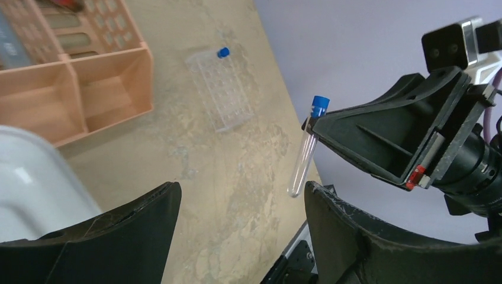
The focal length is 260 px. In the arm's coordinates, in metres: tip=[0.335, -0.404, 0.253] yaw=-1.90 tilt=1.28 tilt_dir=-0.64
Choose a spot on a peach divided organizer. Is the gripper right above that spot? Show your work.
Peach divided organizer: pixel (68, 96)
Where the gripper would land: (107, 206)
Offset right in the picture ≈ -0.069 m
Offset up in the picture ≈ 0.098 m
Picture right, in the arm's axes = (cos(yaw), sin(yaw)) = (cos(-1.90), sin(-1.90)) = (-0.323, -0.946)
Picture up, in the arm's axes = (-sin(yaw), cos(yaw)) = (0.946, -0.323)
Move = offset right · picture right + offset up · picture up = -0.069 · (-0.323, -0.946) + 0.098 · (0.946, -0.323) = (0.115, 0.034) m
Target = tip + move = (0.335, -0.404) + (0.115, 0.034) = (0.450, -0.370) m
Length of the move = √(0.115² + 0.034²) = 0.120 m
Lined up (within 0.02 m)? 0.120 ≥ 0.02, so no
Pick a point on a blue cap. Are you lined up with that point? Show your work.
Blue cap: pixel (224, 52)
Where the gripper would land: (107, 206)
Offset right in the picture ≈ 0.092 m
Offset up in the picture ≈ 0.220 m
Picture right, in the arm's axes = (cos(yaw), sin(yaw)) = (cos(-1.90), sin(-1.90)) = (-0.323, -0.946)
Picture up, in the arm's axes = (-sin(yaw), cos(yaw)) = (0.946, -0.323)
Move = offset right · picture right + offset up · picture up = 0.092 · (-0.323, -0.946) + 0.220 · (0.946, -0.323) = (0.178, -0.158) m
Target = tip + move = (0.335, -0.404) + (0.178, -0.158) = (0.513, -0.562) m
Length of the move = √(0.178² + (-0.158)²) = 0.238 m
Lined up (within 0.02 m)? 0.238 ≥ 0.02, so no
